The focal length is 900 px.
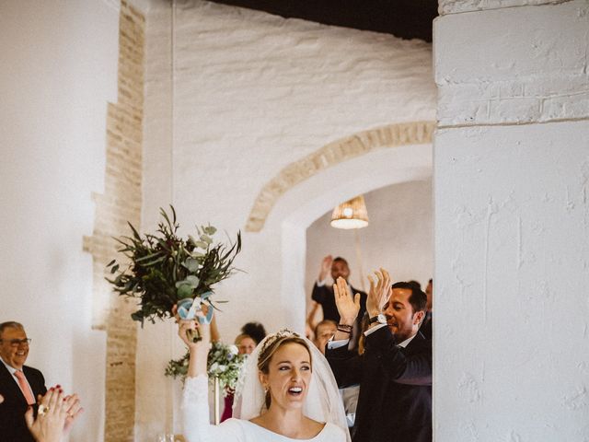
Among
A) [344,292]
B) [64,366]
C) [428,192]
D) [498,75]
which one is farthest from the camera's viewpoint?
[428,192]

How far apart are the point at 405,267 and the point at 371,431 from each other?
695cm

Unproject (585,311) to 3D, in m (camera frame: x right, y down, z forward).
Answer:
(0.84, 0.26, 2.59)

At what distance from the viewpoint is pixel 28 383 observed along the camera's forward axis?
249 inches

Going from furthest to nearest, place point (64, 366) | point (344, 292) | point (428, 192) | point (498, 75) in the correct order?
point (428, 192) → point (64, 366) → point (344, 292) → point (498, 75)

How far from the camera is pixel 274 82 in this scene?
26.8 feet

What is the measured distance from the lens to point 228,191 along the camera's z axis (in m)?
8.09

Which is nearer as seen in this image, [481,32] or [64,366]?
[481,32]

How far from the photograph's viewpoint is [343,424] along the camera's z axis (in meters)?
3.92

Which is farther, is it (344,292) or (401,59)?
(401,59)

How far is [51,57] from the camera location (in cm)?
730

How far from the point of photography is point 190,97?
27.4ft

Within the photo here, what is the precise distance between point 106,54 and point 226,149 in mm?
1361

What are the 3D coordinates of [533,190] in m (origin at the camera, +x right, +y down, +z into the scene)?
(0.70, -0.09, 2.65)

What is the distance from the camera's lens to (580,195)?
2.62m

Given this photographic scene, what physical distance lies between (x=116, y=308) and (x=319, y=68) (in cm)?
279

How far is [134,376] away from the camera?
8.16 meters

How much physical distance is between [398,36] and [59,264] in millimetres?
3498

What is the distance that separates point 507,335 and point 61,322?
5.21 m

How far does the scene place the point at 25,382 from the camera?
20.6 ft

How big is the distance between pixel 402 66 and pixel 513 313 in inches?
217

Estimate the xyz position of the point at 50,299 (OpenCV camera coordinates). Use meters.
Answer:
(-1.91, 0.62, 7.05)
